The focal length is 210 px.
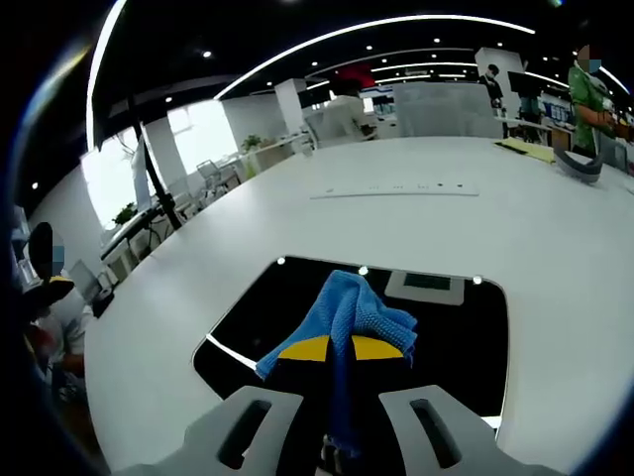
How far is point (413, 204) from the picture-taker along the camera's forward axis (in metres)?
0.270

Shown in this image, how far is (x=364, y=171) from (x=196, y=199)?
4.490 meters

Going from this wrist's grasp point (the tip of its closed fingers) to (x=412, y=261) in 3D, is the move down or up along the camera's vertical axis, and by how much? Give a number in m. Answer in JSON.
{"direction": "up", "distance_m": 0.038}

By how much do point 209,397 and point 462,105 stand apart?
1.088m

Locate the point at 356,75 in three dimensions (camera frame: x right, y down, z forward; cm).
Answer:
(33.7, -213.5, 202.4)

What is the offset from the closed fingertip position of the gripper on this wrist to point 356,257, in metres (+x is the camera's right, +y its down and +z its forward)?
(0.015, -0.041, 0.082)

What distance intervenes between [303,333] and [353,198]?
0.255 metres

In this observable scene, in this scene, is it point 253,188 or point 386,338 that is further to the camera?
point 253,188

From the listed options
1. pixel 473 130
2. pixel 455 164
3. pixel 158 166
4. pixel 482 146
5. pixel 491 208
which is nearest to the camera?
pixel 491 208

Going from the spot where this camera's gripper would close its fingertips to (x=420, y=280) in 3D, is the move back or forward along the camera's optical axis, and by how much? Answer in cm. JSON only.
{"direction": "forward", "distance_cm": 2.7}

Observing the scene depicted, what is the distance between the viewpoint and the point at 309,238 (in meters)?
0.266

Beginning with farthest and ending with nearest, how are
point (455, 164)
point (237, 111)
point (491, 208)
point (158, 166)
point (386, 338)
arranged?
point (237, 111) → point (158, 166) → point (455, 164) → point (491, 208) → point (386, 338)

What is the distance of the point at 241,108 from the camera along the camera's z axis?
443.7 cm

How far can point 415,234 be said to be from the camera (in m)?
0.215

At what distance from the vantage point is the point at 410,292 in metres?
0.149

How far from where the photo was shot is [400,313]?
109 mm

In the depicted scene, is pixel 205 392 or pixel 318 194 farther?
pixel 318 194

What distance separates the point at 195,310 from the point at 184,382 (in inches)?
3.75

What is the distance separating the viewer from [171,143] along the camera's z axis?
3219 millimetres

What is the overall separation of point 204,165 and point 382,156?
3.835 meters

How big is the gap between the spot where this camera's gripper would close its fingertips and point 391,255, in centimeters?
9.6

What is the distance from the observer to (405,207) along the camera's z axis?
0.269m

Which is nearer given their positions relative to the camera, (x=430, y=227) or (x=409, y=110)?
(x=430, y=227)

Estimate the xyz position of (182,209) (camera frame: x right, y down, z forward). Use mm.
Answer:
(-2951, -670, 3406)

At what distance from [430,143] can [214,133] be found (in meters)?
5.186

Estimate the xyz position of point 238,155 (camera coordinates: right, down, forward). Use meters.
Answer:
(-2.152, -2.069, 4.273)

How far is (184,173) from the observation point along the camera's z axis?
3.611 m
